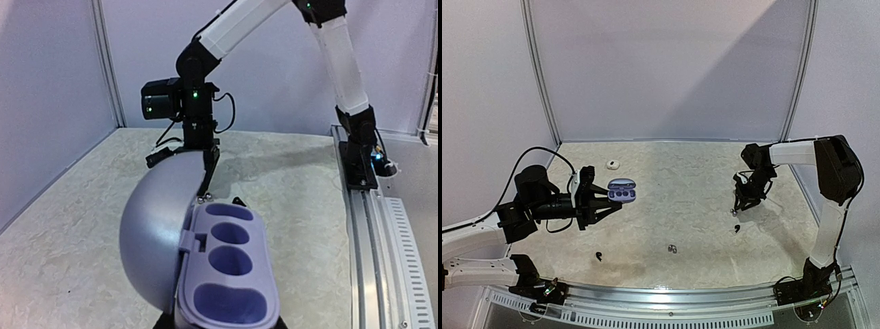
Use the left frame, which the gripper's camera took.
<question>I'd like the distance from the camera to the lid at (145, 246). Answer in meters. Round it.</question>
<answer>0.07 meters</answer>
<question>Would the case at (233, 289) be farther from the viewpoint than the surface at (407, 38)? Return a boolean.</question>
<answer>false</answer>
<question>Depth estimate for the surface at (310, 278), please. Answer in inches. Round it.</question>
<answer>14 inches</answer>
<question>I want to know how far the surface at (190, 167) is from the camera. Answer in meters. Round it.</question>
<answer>0.09 meters</answer>
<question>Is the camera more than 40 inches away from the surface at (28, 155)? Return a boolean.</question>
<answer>false</answer>
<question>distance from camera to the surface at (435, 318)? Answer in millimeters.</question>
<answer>249 millimeters</answer>
